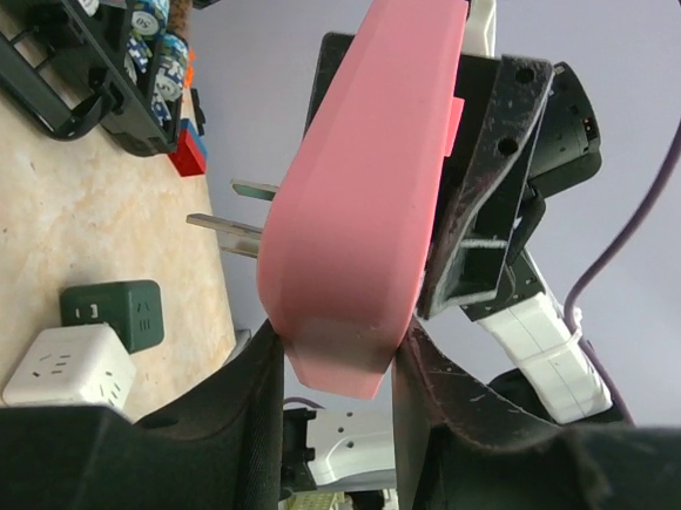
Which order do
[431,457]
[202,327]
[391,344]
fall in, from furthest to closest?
[202,327]
[391,344]
[431,457]

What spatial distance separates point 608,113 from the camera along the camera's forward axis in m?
0.743

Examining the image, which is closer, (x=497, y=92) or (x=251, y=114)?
(x=497, y=92)

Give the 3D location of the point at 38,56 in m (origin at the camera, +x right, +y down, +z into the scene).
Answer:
(-0.218, -0.143, 0.363)

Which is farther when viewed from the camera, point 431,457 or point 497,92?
point 497,92

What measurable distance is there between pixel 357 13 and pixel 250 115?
0.217 meters

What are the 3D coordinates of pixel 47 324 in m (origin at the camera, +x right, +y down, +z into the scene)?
(-0.217, 0.051, 0.373)

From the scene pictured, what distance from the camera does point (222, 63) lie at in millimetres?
762

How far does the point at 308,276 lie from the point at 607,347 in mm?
888

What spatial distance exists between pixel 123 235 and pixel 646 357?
82.7 cm

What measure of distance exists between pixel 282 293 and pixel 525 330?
0.334 meters

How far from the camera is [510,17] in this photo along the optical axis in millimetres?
719

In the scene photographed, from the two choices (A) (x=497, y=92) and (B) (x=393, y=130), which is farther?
(A) (x=497, y=92)

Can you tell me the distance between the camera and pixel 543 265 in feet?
2.642

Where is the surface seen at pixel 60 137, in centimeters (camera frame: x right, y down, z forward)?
(-21.7, -9.1, 39.1)

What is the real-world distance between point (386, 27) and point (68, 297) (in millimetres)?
348

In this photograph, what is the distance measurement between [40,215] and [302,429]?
0.329m

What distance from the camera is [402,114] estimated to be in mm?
116

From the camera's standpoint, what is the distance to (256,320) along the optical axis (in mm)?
867

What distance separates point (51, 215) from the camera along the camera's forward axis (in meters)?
0.391

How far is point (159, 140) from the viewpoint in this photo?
48.9cm

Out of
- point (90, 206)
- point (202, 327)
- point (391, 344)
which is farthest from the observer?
point (202, 327)

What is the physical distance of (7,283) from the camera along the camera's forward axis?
0.339 meters
